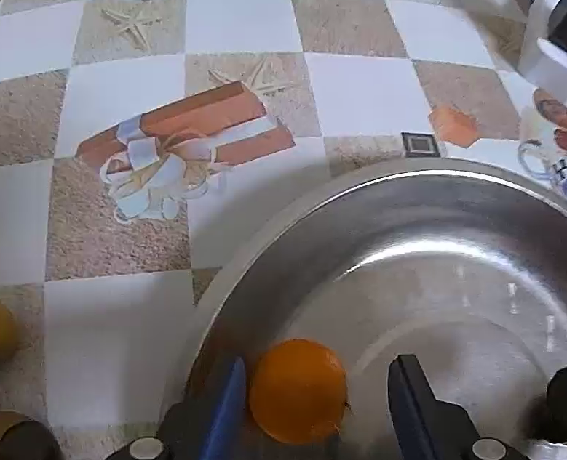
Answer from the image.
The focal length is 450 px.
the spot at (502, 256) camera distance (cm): 19.5
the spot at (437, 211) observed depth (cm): 18.7
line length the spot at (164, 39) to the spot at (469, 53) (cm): 19.1
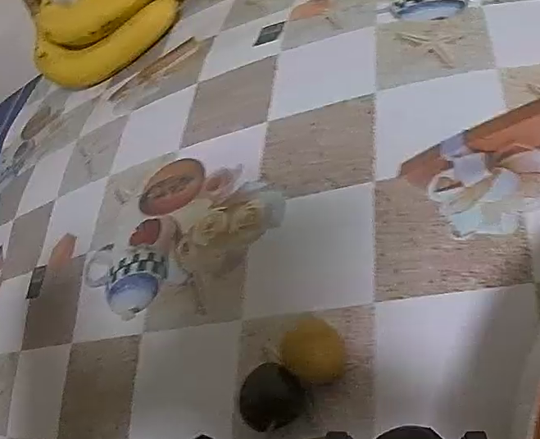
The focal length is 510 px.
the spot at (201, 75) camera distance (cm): 36.1
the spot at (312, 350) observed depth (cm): 18.2
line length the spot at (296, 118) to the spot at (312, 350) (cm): 14.7
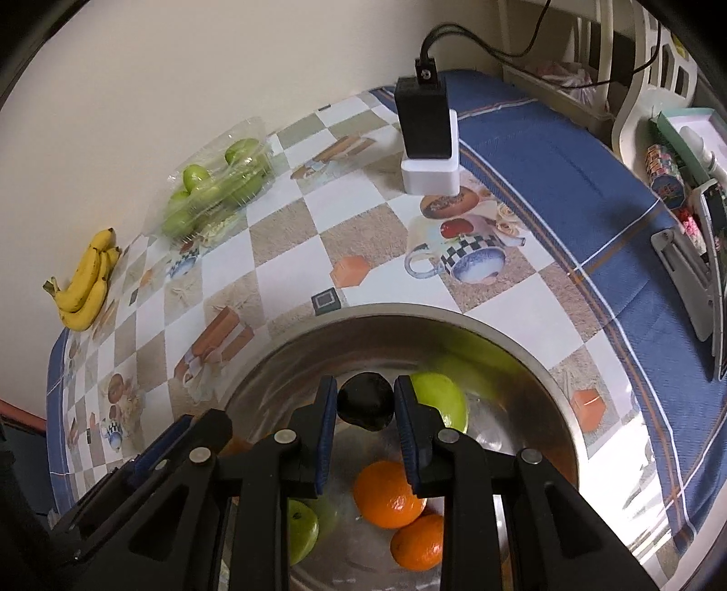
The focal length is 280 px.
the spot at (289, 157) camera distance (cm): 30.2
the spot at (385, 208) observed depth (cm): 22.6
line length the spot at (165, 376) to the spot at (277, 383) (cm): 15.3
